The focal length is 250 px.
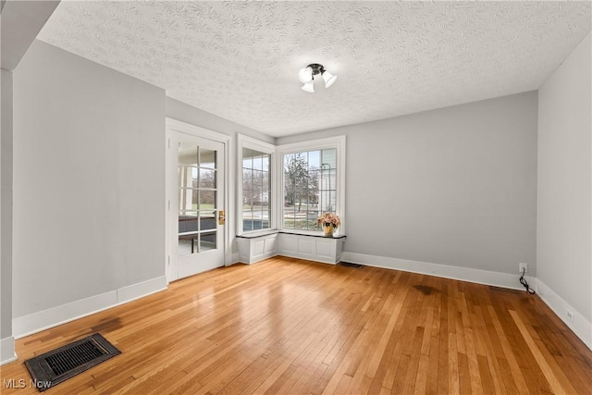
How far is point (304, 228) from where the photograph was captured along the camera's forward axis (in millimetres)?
5309

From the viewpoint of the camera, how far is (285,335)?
7.29 ft

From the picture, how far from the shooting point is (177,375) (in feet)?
5.63

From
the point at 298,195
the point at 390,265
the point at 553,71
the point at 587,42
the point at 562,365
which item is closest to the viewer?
the point at 562,365

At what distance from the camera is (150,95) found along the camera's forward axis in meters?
3.13

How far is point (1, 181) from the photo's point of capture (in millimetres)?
1799

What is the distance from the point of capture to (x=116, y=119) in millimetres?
2814

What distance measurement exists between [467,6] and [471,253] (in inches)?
124

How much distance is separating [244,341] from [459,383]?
1.57 metres

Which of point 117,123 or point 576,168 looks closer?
point 576,168

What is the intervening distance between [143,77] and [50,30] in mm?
858

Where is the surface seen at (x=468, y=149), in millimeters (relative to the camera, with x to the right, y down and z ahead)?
(2547, -710, 3697)

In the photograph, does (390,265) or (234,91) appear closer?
(234,91)

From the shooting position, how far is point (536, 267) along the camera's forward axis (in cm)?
327

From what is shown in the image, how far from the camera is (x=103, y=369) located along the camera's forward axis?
5.79ft

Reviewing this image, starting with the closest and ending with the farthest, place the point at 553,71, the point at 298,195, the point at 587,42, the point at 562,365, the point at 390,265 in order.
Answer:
the point at 562,365 < the point at 587,42 < the point at 553,71 < the point at 390,265 < the point at 298,195

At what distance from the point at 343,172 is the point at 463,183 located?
1.93m

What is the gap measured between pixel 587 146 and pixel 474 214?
1604 millimetres

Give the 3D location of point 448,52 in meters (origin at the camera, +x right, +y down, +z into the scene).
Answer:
(1.47, -1.41, 2.42)

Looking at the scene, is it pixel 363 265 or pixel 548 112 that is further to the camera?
pixel 363 265

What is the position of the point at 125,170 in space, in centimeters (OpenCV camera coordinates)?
(-197, -31, 289)

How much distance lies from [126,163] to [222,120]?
185 centimetres

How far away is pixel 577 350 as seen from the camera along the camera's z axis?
2021mm
